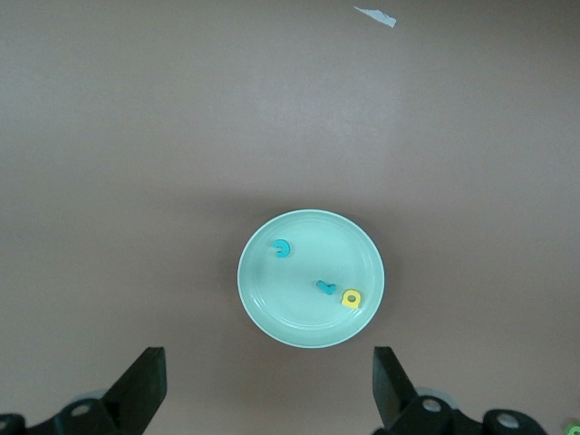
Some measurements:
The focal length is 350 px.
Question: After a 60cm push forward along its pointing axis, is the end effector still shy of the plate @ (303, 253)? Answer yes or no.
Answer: no

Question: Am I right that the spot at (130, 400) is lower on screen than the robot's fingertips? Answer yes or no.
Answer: yes

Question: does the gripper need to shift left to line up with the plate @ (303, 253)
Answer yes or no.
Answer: no

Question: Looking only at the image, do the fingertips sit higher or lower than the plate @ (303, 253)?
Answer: lower

